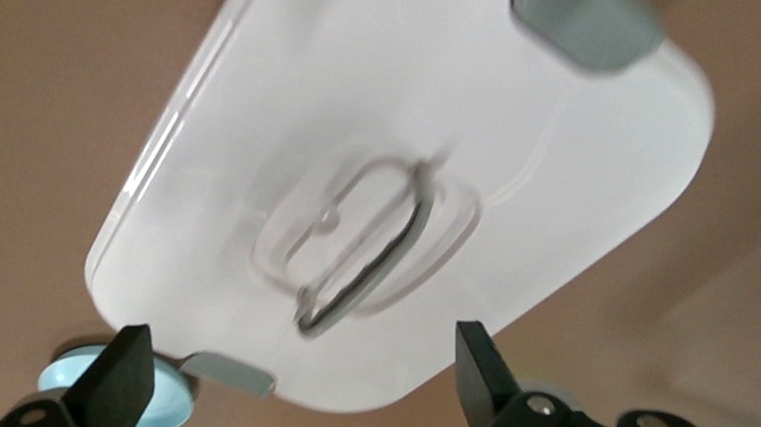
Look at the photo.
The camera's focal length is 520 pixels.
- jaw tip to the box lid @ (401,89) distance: 11.2 cm
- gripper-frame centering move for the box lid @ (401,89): 3.9 cm to the right, 7.7 cm up
